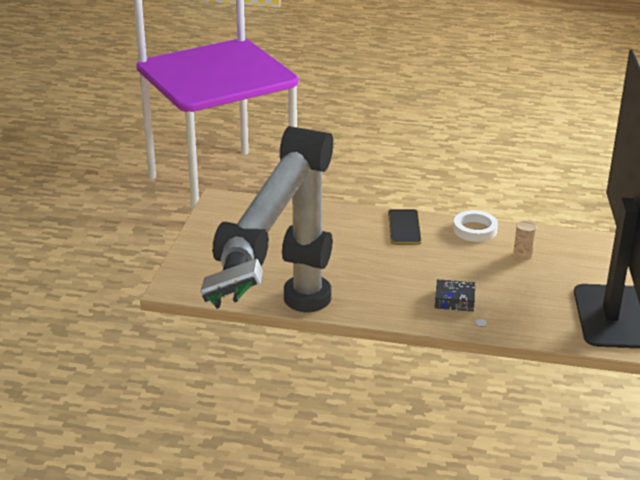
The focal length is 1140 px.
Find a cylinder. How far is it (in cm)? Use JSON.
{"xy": [524, 240], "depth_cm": 259.7}
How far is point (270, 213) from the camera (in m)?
2.23
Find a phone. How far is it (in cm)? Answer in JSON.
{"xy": [404, 227], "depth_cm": 273.0}
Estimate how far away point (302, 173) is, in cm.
225.6
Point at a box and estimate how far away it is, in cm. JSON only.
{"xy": [455, 295], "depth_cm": 245.6}
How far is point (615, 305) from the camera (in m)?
2.39
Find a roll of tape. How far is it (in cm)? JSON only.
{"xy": [475, 233], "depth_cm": 268.1}
